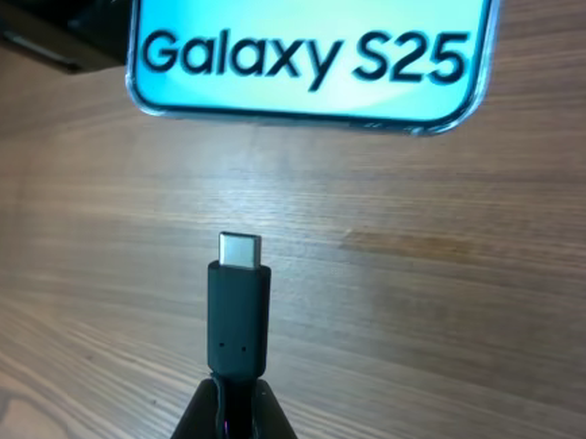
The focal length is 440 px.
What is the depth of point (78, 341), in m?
0.487
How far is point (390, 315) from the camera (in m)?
0.311
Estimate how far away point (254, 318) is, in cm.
8.5
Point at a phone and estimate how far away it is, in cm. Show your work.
Location: (355, 62)
Endpoints: (127, 65), (489, 65)
Apparent size = 489 − 127 = 362 px
Real size ≈ 7.0 cm
Depth = focal length × real size / apparent size = 440 × 7.0 / 362 = 8.5 cm
